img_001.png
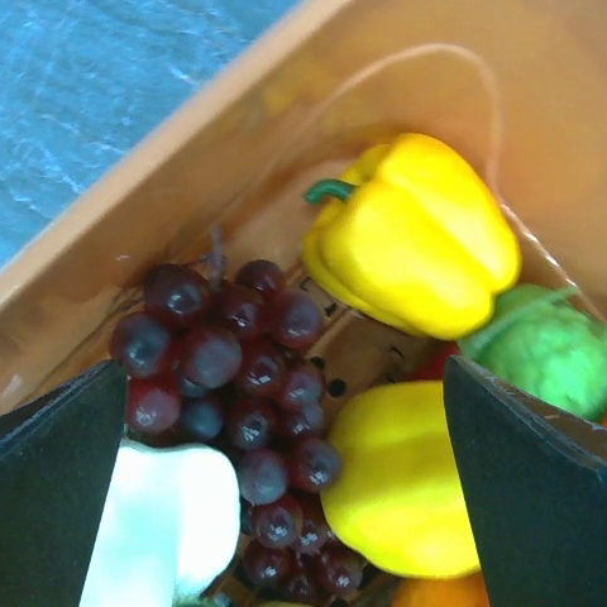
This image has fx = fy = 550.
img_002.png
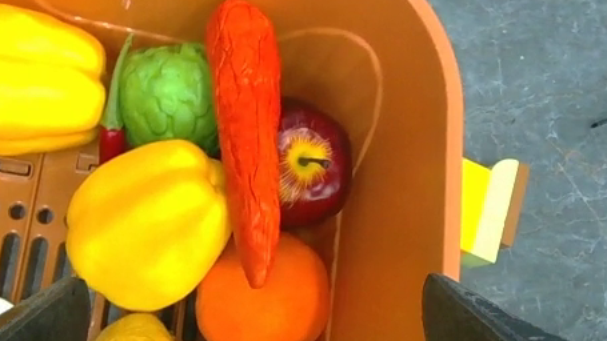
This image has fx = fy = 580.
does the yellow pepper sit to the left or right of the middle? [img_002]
left
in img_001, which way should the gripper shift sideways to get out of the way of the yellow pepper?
left
